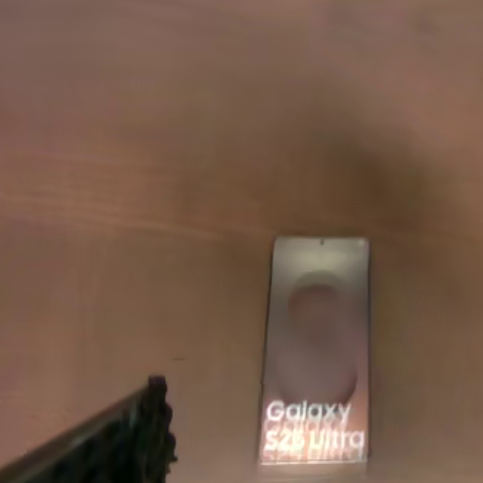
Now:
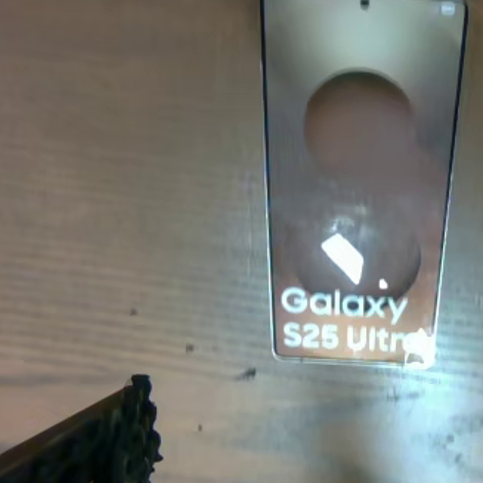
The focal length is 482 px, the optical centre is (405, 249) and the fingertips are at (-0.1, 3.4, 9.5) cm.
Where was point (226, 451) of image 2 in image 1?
out of view
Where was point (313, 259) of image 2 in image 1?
[290, 381]
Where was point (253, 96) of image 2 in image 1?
[259, 296]
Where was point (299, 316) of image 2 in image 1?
[277, 424]
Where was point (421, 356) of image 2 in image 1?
[361, 451]
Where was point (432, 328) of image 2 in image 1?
[368, 427]
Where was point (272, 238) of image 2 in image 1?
[264, 372]
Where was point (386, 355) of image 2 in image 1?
[337, 451]
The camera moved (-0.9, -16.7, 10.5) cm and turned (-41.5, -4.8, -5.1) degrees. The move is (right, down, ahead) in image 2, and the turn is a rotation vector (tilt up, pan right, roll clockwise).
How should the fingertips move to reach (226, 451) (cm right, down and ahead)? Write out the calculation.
Same point in image 1: out of view, so can't triangulate
Estimated depth ≈ 26.1 cm
Right of the camera ≈ -9.8 cm
Down from the camera ≈ 11.1 cm
Offset = (right, down, depth) - fingertips = (-9.8, 11.1, 26.1) - (-0.1, 3.4, 9.5) = (-9.7, 7.7, 16.6) cm
Between the fingers? no
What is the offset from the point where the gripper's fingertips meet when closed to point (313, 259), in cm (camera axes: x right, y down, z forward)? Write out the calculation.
Same point in image 1: (290, 381)
Lens distortion: small
Corrected for the turn = (290, 381) rotated by (41.5, 4.8, 5.1) degrees = (331, 3)
Disparity in y = 3 - 259 = -256 px
Pixels from centre = 3 - 249 = -246 px
Depth = (focal length × move down - pixels from centre × move ahead) / disparity = (482 × (-16.7) - (-246) × 10.5) / (-256) = (-8049.4 - (-2583)) / (-256) = -5466.4 / (-256) = 21.4 cm
Right of the camera = (x - centre x) × depth / focal length = (313 - 405) × 21.4 / 482 = -4.1 cm
Down from the camera = (y - centre y) × depth / focal length = (259 - 249) × 21.4 / 482 = 0.4 cm
Offset = (right, down, depth) - fingertips = (-4.1, 0.4, 21.4) - (-0.1, 3.4, 9.5) = (-4.0, -3.0, 11.9) cm
Between the fingers? no
